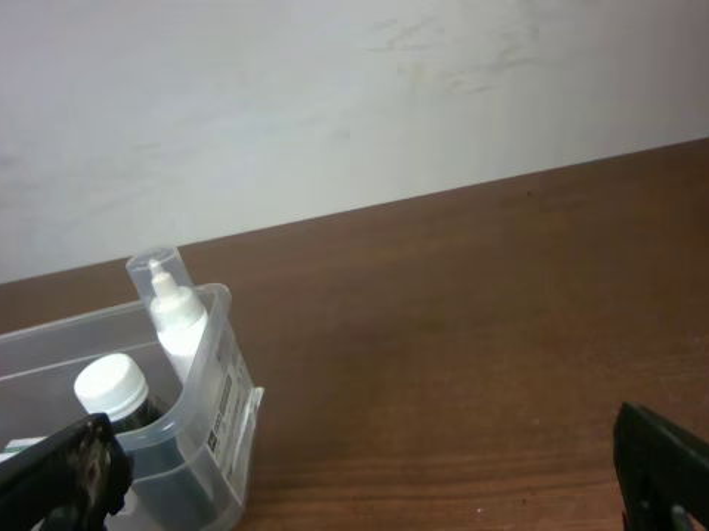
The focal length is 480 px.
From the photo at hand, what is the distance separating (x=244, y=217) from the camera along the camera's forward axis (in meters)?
0.665

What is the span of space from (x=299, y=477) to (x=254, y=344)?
0.509 feet

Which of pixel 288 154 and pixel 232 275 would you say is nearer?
pixel 232 275

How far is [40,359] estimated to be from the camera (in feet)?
1.183

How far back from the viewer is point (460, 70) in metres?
0.543

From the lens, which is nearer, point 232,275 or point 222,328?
point 222,328

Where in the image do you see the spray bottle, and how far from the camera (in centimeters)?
(175, 316), 26.4 centimeters

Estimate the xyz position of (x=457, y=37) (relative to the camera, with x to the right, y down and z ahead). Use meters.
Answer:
(0.113, -0.251, 0.525)

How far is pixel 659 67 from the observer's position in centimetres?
52.4

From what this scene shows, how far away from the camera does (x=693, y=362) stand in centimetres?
29.8

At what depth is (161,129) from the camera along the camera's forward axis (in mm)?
608

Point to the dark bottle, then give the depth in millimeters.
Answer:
[115,397], 229 millimeters

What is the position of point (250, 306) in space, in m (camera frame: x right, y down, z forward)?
(-0.106, 0.041, 0.487)

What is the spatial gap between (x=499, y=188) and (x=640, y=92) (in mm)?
182

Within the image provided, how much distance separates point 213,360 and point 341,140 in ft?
1.306

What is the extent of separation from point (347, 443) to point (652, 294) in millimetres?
250

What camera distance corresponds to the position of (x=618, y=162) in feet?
1.839

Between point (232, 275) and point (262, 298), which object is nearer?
point (262, 298)

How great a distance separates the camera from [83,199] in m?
0.670
